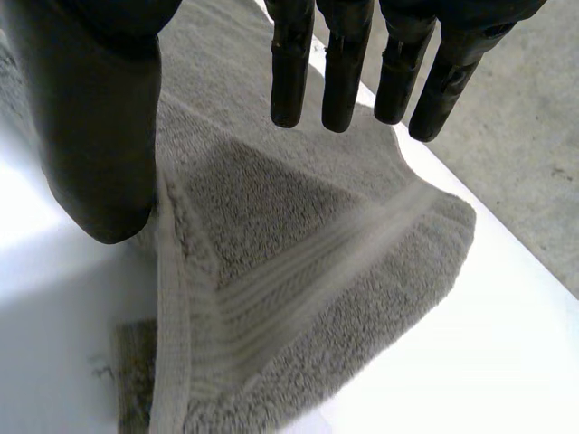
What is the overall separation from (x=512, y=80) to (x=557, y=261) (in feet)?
0.94

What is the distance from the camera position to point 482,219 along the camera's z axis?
524 millimetres

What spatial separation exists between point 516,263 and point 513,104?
9.58 inches

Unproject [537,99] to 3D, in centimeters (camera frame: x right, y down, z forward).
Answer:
(36.9, -16.8, 51.8)

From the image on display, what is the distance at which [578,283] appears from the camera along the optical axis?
1.785 ft

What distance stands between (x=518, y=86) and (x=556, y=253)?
0.866 ft

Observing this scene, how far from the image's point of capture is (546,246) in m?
0.56

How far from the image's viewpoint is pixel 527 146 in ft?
1.76

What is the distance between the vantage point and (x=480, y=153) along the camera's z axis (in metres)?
0.57

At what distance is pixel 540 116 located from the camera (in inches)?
20.50

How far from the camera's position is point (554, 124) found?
1.687ft

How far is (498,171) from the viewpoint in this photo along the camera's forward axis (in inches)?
22.32

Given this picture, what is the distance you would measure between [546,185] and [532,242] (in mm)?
93

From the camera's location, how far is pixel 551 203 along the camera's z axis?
53.9cm

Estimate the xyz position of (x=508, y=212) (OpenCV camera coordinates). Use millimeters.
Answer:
(360, -3, 572)

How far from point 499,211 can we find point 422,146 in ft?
0.53

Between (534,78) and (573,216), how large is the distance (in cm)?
21.4

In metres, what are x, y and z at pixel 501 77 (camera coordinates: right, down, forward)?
(0.326, -0.207, 0.534)
